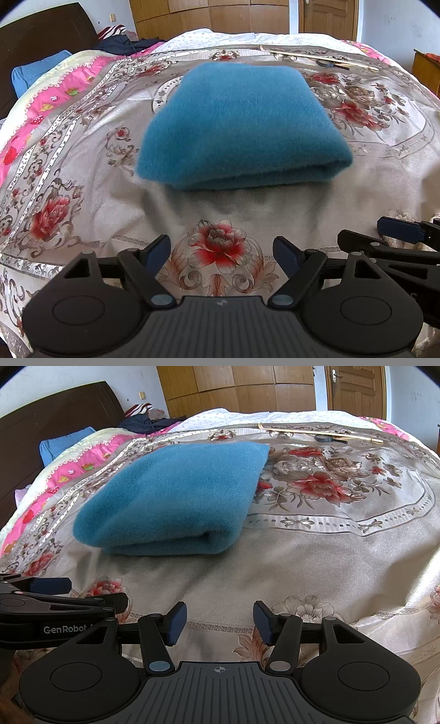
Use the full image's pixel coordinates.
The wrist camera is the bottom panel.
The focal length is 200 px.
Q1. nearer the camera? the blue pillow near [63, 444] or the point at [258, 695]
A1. The point at [258, 695].

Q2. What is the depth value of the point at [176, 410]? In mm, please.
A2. 1941 mm.

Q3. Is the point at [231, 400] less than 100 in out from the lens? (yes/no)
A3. Yes.

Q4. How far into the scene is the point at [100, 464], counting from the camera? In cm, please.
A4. 72.3 cm.

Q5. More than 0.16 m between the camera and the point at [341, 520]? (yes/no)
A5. Yes.

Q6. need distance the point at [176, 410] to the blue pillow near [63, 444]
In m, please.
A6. 1.711 m.

